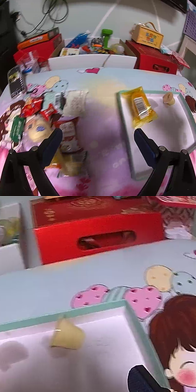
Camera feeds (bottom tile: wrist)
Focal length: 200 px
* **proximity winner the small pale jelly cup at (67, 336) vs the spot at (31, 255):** The small pale jelly cup at (67, 336)
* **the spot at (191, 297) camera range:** 307 millimetres
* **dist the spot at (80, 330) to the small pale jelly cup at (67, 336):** 20 millimetres
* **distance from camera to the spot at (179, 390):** 211 millimetres
